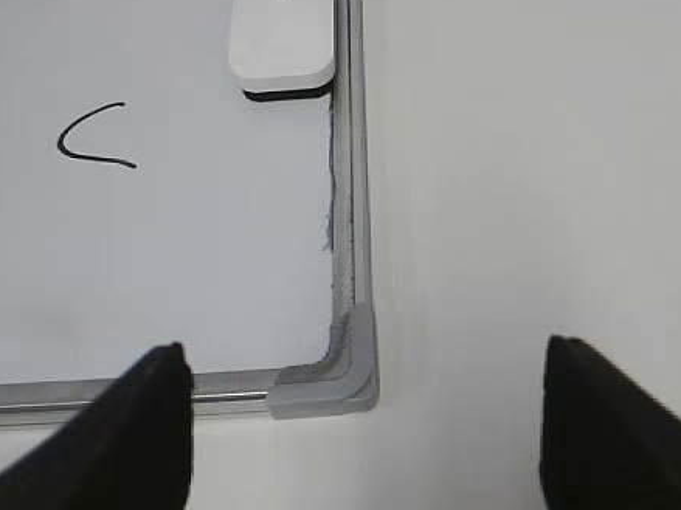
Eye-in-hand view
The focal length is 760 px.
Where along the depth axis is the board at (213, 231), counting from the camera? 40.1cm
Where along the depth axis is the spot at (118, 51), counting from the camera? 49.0cm
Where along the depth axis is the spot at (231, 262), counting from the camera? 38.8cm
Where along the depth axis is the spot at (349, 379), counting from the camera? 33.5cm
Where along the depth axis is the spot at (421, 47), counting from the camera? 47.1cm
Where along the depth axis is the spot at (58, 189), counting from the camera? 43.0cm
